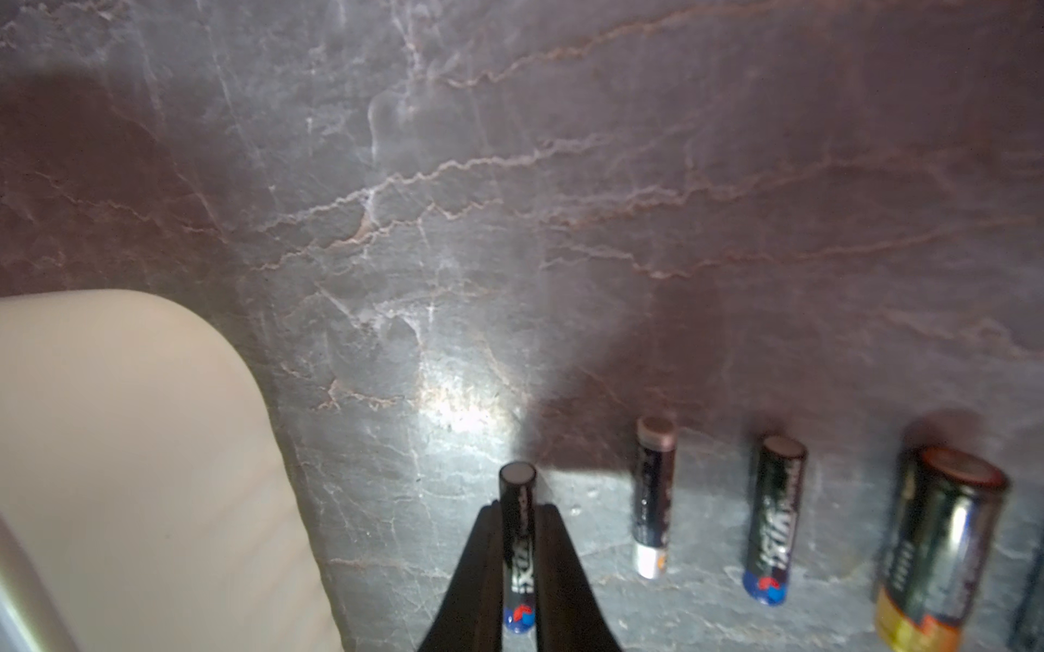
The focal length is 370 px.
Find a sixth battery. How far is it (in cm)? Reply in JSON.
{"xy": [658, 431], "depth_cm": 9.1}
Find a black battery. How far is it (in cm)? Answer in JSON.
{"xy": [516, 474], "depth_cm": 9.2}
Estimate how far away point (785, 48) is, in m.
0.07
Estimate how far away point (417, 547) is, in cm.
12.9
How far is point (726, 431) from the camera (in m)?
0.10
